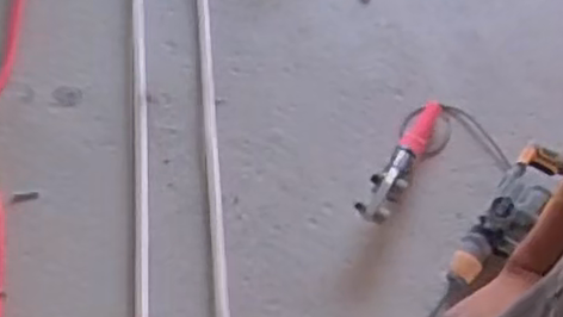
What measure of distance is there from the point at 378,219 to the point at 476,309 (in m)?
1.043

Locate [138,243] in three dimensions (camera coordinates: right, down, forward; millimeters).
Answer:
(-284, 170, 1634)

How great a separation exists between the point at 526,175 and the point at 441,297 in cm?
31.1

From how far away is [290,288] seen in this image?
5.311 ft

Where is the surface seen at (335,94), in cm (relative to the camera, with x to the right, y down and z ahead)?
(12.1, -14.2, 183.1)

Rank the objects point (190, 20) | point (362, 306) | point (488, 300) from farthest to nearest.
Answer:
point (190, 20)
point (362, 306)
point (488, 300)

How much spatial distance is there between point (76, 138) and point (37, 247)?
0.827 feet

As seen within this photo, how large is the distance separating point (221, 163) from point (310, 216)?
0.725 feet

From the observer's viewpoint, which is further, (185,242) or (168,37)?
(168,37)

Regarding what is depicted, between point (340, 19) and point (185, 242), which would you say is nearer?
point (185, 242)

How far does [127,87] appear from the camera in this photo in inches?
71.84

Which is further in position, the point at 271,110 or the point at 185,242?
the point at 271,110

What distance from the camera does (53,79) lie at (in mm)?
1800

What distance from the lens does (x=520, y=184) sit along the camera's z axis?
1.695m

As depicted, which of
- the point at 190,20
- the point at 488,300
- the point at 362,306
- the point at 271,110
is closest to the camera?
the point at 488,300

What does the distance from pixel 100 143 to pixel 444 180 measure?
0.729m

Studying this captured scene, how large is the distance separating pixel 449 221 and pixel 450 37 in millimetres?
475

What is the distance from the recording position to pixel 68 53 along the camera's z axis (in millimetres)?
1856

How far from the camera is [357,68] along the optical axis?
186.8 cm

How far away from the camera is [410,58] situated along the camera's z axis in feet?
6.217

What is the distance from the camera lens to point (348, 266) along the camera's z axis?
164.5 centimetres

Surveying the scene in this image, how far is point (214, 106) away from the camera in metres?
1.788

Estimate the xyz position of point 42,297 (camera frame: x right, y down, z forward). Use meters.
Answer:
(-0.461, 0.268, 1.575)
